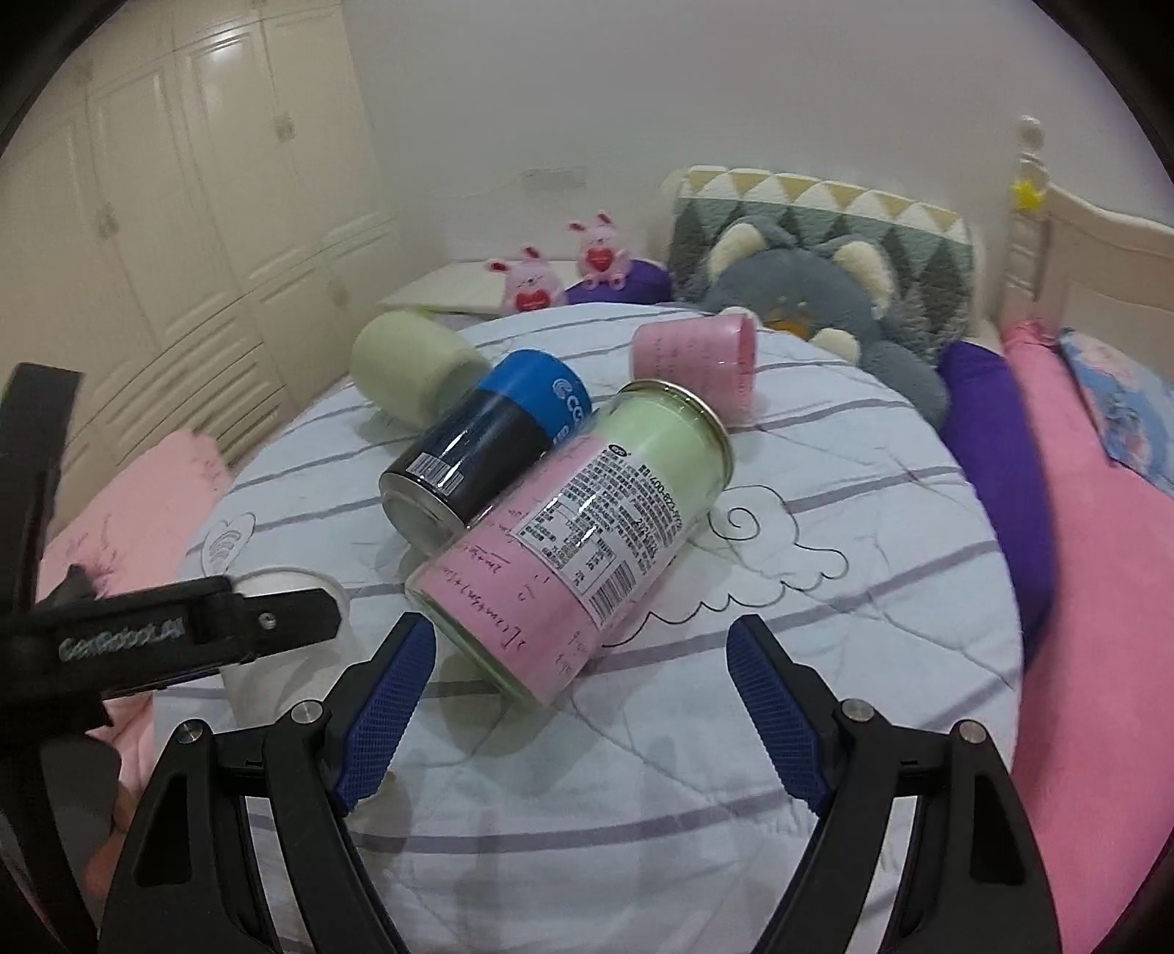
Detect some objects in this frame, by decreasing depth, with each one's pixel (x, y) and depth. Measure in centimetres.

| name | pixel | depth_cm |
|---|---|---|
| purple pillow | [648, 283] | 86.0 |
| pink rabbit figurine | [602, 257] | 80.5 |
| pink rabbit figurine | [532, 284] | 66.9 |
| gray plush toy | [839, 296] | 62.2 |
| patterned cushion | [930, 249] | 55.8 |
| light green cup | [415, 368] | 26.5 |
| pink cup | [713, 357] | 23.1 |
| black and blue can | [531, 401] | 21.7 |
| pink and green can | [555, 569] | 13.7 |
| white cup | [260, 691] | 12.1 |

